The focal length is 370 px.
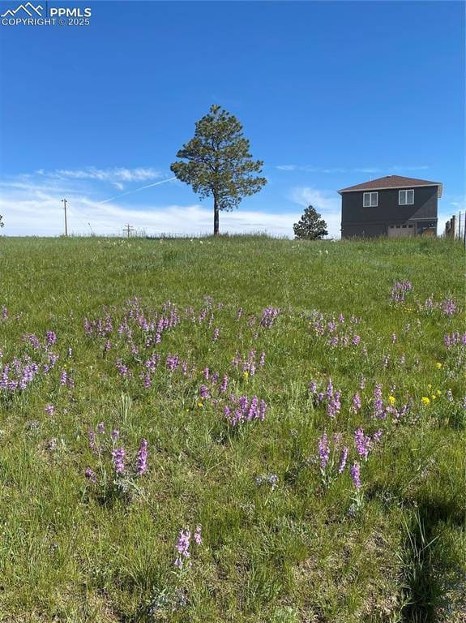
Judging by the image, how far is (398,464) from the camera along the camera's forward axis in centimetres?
321

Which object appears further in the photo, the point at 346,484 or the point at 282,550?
the point at 346,484

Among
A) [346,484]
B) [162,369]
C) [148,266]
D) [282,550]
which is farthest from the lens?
[148,266]

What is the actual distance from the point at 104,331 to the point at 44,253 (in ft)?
33.7

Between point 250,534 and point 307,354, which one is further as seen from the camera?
point 307,354

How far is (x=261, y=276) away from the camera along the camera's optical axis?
34.3 feet

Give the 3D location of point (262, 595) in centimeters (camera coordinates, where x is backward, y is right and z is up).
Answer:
(-218, 18, -166)

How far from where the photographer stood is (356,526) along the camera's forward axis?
2650 mm

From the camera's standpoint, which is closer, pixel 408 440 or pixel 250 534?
pixel 250 534

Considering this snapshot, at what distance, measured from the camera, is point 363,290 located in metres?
9.25

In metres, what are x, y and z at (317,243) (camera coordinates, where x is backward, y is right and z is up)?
(-21.73, 4.91, 3.94)

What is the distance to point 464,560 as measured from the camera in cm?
235

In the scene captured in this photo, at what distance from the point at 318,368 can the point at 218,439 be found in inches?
84.9

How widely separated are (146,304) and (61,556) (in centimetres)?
539

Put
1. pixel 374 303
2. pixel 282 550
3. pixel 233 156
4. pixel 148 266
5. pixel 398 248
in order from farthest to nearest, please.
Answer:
pixel 233 156 > pixel 398 248 > pixel 148 266 > pixel 374 303 > pixel 282 550

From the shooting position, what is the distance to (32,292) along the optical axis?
26.9 ft

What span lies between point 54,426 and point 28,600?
1.79 m

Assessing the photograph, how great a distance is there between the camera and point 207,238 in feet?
95.2

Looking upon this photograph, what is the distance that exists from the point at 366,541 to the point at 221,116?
4644 centimetres

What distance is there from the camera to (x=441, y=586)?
7.22ft

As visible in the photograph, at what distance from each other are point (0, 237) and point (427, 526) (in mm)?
36033

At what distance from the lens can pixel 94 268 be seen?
11039mm

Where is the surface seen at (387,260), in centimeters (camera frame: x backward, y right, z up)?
(-1409, 585, 191)
